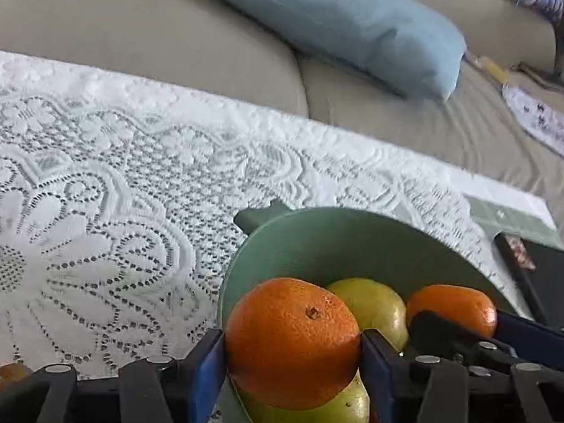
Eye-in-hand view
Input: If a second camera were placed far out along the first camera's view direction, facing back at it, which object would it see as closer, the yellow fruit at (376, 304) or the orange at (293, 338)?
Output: the yellow fruit
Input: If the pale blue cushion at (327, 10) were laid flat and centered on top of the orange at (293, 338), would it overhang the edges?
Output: yes
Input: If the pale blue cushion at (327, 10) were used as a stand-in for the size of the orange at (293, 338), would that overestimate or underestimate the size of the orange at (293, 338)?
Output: overestimate
